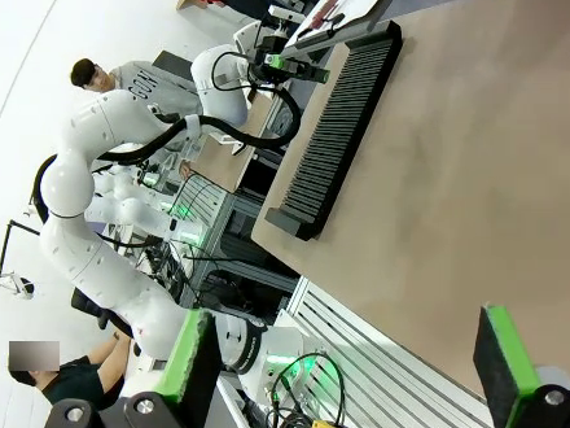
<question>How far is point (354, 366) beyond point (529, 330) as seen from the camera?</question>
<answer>about 46.0 centimeters</answer>
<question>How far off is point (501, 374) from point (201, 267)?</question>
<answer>about 202.5 centimeters</answer>
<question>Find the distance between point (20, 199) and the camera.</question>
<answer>about 474.2 centimeters</answer>
